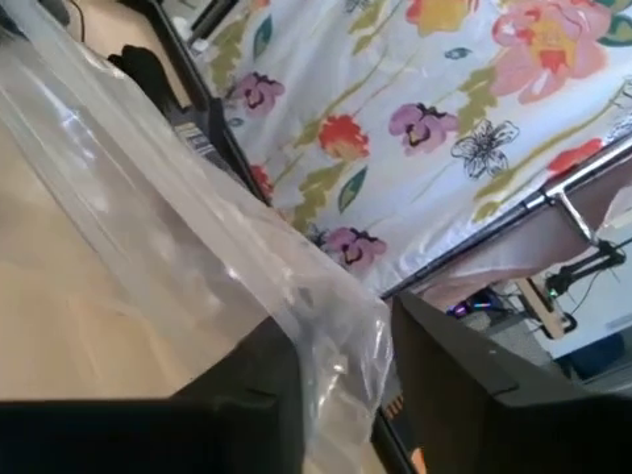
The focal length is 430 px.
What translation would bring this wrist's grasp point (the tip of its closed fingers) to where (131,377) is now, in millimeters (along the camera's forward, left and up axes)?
(157, 126, -69)

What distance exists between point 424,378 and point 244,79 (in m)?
1.51

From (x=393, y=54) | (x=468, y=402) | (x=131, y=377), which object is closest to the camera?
(x=468, y=402)

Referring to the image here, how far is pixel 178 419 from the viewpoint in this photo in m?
0.04

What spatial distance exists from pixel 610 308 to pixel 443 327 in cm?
618.6

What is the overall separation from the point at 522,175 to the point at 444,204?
199 mm

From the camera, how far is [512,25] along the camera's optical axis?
1.05 meters

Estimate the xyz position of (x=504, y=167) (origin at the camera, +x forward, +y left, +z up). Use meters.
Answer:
(1.052, -0.466, 0.171)

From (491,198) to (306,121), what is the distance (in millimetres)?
613

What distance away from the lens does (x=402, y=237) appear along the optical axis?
1191 mm

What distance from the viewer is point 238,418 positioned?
0.04m

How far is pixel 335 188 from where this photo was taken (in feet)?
4.28

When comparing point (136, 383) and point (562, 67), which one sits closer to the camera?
point (136, 383)

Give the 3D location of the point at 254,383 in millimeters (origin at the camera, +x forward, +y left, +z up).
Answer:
(61, 9, -21)

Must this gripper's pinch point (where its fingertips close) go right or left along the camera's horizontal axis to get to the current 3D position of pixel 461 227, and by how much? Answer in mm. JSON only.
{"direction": "right", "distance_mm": 365}

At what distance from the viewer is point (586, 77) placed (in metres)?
0.96

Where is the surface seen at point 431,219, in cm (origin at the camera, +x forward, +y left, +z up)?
(114.9, -30.9, 4.8)

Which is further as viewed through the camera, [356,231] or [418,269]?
[356,231]

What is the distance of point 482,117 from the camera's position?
108.5cm

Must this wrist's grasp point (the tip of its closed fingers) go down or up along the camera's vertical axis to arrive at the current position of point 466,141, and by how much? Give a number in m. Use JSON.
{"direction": "up", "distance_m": 0.266}

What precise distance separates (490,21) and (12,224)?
1.16m

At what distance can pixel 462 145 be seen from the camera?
43.68 inches

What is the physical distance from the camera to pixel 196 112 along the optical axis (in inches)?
17.75

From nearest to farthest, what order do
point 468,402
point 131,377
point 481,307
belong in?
point 468,402, point 131,377, point 481,307

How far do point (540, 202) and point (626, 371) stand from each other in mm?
5309

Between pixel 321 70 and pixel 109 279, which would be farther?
pixel 321 70

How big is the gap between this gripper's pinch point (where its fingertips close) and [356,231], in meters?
1.17
